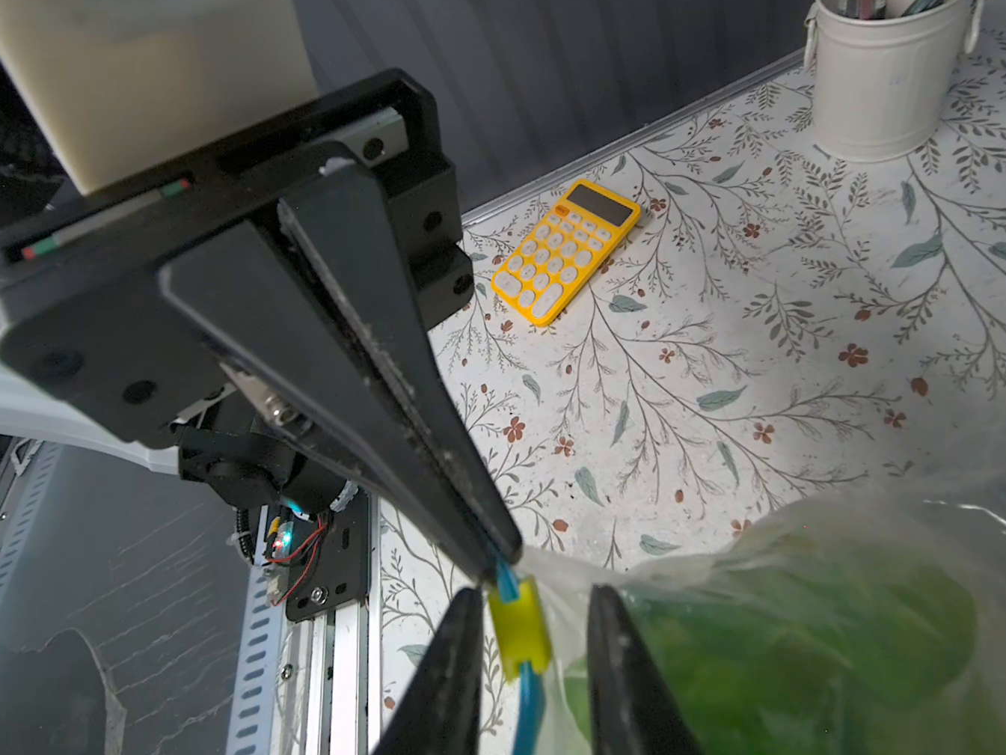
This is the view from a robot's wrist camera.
The length of the yellow calculator is what (cm)? Just the number. 13.8
Give the depth of the yellow calculator relative to the camera. Measure in cm. Just the number. 46.9
